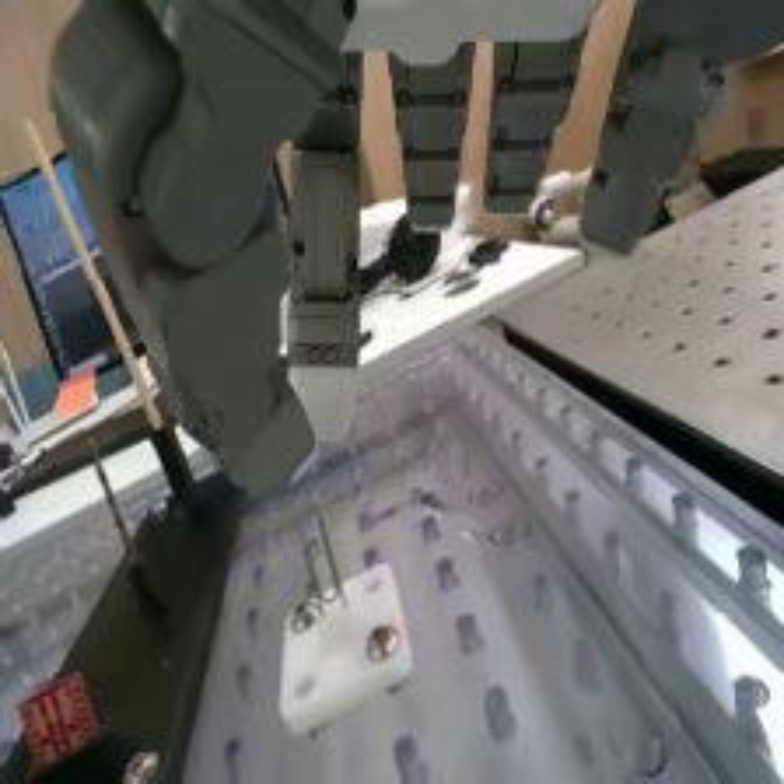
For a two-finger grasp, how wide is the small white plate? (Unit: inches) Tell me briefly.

Around 1.5 inches across.

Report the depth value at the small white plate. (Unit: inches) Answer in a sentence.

I'd say 5.4 inches.

